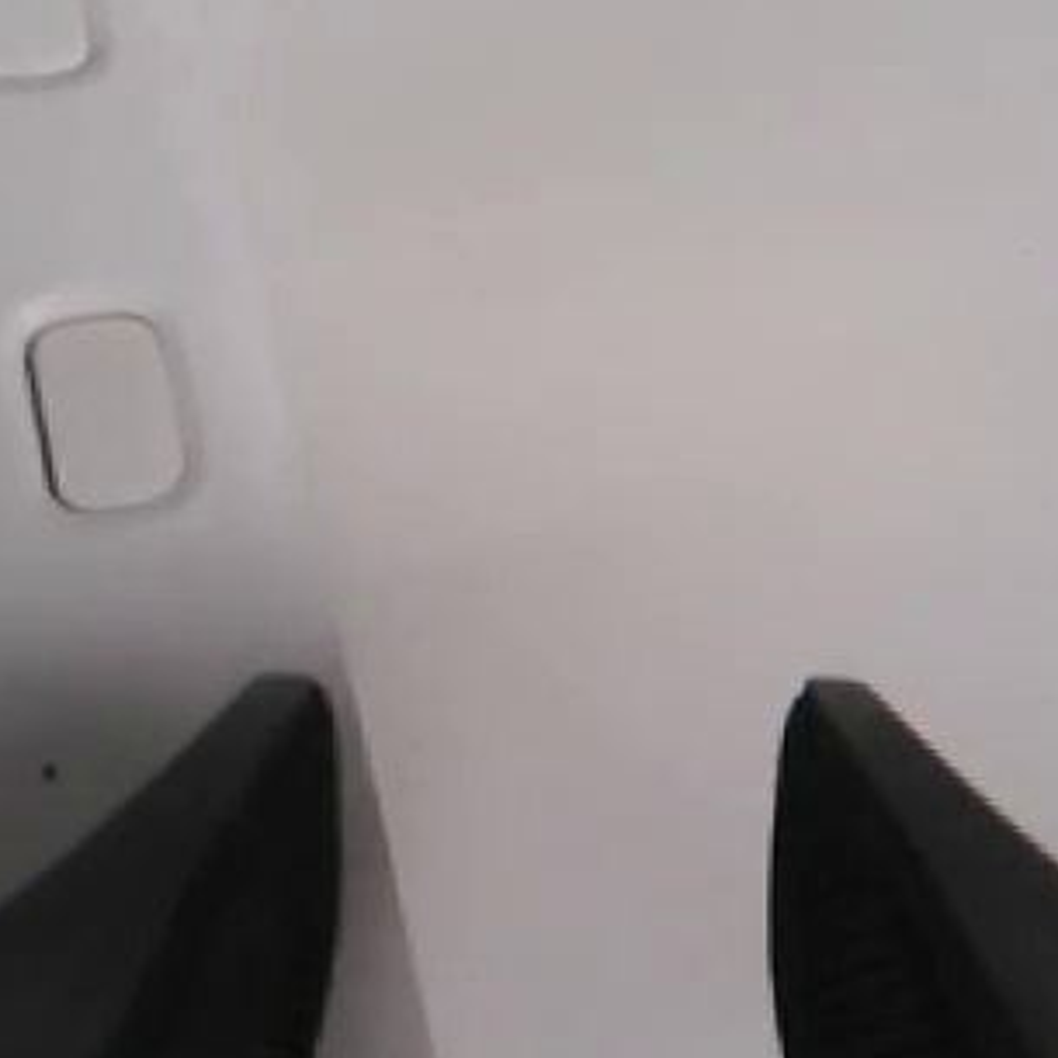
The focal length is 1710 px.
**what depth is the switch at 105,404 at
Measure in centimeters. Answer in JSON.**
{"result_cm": 15.2}

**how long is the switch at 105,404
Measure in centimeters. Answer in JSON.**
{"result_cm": 1.8}

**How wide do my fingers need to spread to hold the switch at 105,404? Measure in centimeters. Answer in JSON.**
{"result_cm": 1.2}

